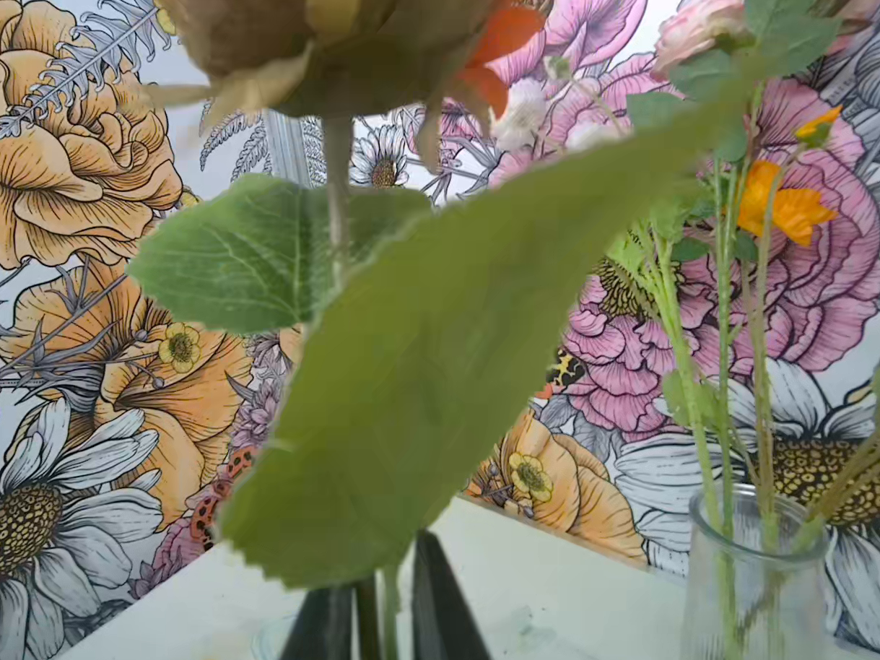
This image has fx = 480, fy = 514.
The orange flower near column 797, row 211 left of the gripper? Return a boolean.
Answer:
false
How far forward must the end effector still travel before its fingertips draw level with the orange flower near column 797, row 211 (centimetres)? Leave out the unit.
Answer:
25.1
